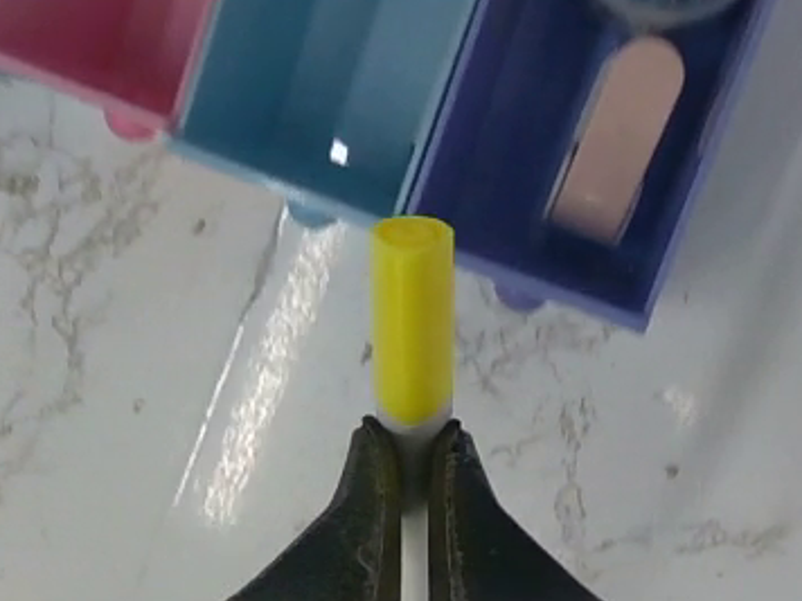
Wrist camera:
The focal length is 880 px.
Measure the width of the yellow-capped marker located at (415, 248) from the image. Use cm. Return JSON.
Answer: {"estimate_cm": 1.2}
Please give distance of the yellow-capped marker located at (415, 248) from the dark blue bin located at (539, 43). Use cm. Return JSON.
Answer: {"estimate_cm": 20.1}
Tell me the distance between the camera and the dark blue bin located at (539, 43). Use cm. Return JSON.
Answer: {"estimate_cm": 30.3}
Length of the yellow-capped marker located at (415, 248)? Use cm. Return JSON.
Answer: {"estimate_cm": 3.2}
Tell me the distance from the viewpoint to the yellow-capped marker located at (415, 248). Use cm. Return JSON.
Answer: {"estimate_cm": 12.5}
